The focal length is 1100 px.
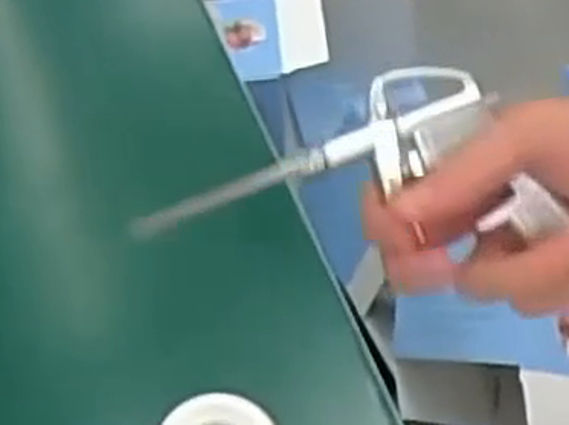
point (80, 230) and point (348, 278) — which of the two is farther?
point (80, 230)

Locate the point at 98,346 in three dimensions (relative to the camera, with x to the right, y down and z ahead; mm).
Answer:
(-176, 127, 1043)

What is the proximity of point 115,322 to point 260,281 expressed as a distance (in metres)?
0.144

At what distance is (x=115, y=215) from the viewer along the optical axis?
41.25 inches

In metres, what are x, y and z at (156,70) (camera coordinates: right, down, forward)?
(-0.118, -0.131, 1.008)

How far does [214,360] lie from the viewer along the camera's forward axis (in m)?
1.068

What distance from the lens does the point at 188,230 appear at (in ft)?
3.452

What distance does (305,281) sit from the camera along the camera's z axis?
3.514 feet

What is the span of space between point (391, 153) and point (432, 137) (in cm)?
1.6

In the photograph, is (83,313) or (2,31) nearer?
(2,31)

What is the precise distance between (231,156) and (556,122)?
26.26 inches

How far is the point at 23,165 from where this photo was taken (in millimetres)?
1001

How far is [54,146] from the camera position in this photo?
1.011 meters

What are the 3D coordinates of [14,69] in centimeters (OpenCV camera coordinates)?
(-24.0, -12.7, 96.0)

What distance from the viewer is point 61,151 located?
1014 mm

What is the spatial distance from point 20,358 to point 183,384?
15.7cm

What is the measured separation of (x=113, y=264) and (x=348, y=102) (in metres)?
0.282

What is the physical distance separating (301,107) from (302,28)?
0.226 feet

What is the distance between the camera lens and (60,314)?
40.71 inches

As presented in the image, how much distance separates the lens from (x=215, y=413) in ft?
2.172

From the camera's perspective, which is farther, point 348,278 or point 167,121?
point 167,121
